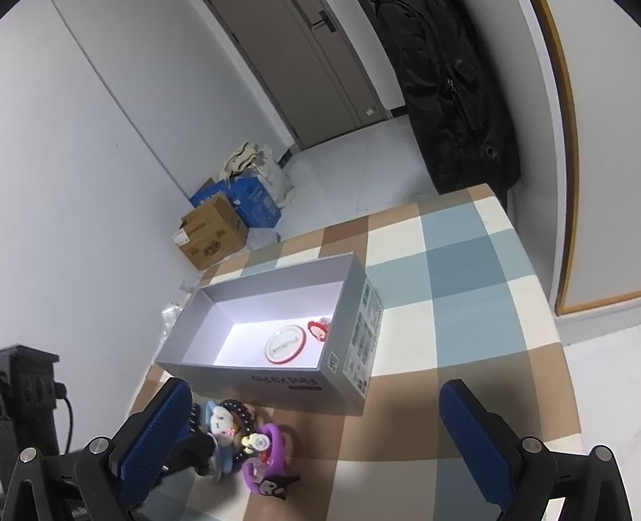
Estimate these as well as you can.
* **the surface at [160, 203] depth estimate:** 1236 mm.
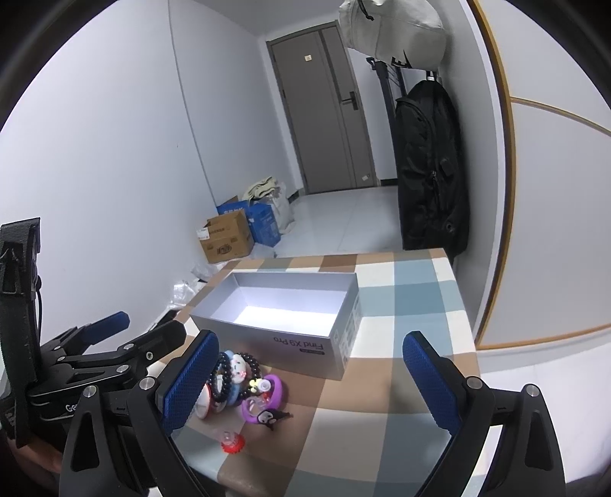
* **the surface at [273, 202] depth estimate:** 1594 mm.
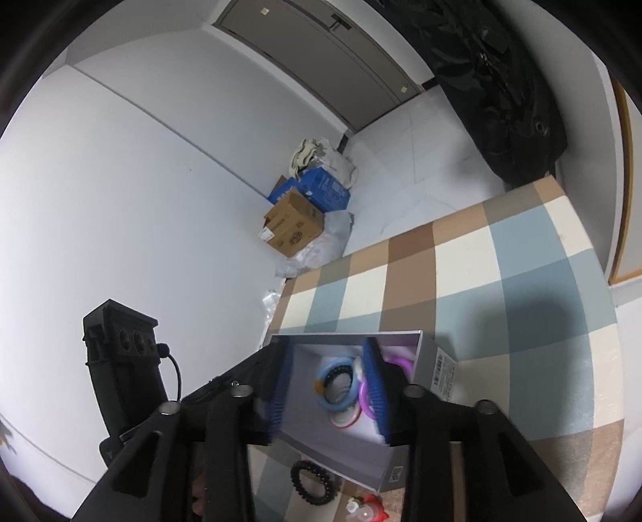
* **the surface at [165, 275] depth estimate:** 909 mm.
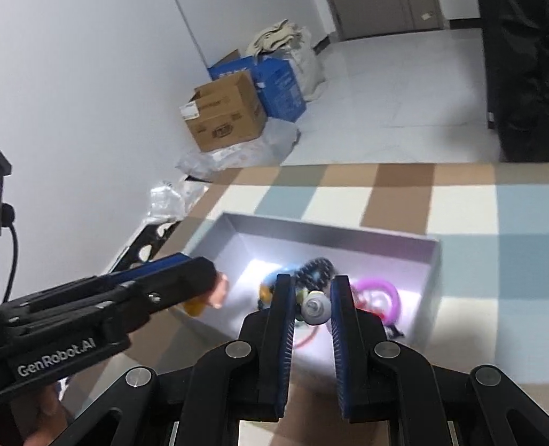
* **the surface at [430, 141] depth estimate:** 1027 mm.
